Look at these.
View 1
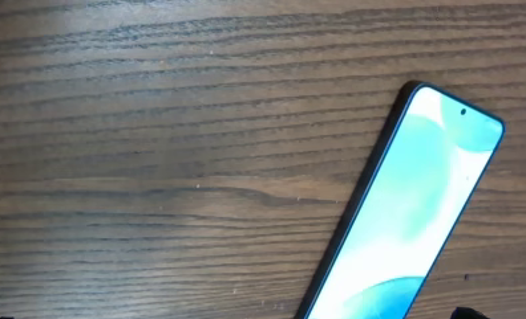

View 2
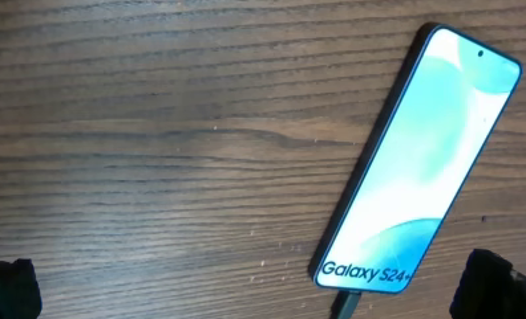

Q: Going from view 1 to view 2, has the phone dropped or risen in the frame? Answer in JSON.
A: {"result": "risen"}
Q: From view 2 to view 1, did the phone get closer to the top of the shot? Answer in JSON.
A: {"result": "no"}
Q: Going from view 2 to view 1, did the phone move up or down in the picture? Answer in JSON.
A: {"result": "down"}
